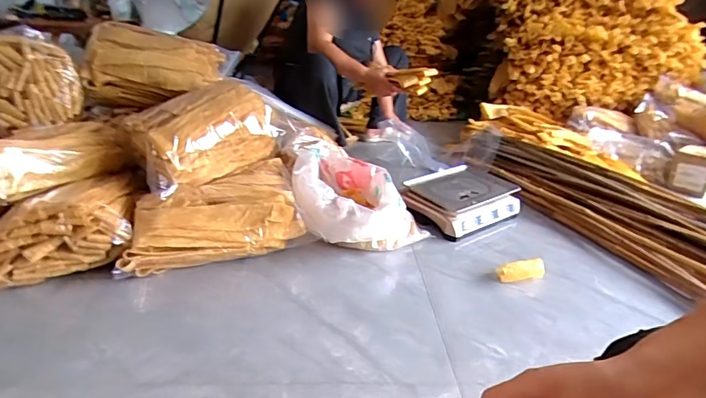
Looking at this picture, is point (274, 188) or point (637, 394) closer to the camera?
point (637, 394)

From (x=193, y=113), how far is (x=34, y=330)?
0.603 meters

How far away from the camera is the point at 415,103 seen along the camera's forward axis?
236.9cm

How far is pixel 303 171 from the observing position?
1.277 m

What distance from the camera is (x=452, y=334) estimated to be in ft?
3.085

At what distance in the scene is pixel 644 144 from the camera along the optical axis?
5.946 ft

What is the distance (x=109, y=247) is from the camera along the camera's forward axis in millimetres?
1032

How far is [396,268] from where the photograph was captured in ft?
3.824

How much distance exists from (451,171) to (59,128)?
1172 millimetres

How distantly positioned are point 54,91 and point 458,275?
1.210m

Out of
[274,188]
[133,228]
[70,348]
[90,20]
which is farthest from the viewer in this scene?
[90,20]

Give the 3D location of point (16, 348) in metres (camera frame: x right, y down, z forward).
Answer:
(-0.646, 0.287, 0.856)

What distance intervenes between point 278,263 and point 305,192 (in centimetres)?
20.5

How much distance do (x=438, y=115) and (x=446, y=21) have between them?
52.2 centimetres

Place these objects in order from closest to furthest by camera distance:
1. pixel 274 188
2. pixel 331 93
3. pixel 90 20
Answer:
pixel 274 188 → pixel 331 93 → pixel 90 20

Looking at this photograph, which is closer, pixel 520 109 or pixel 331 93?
pixel 331 93

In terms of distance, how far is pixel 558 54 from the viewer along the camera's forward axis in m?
2.119

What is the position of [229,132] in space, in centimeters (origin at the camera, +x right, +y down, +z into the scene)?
(-34.5, -18.6, 124.6)

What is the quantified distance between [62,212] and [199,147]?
0.348 meters

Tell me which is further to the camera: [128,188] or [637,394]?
[128,188]

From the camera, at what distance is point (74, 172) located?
1.154 metres

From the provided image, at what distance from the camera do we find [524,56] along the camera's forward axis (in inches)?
85.22

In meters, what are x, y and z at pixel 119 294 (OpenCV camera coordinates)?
(-0.528, 0.215, 1.010)
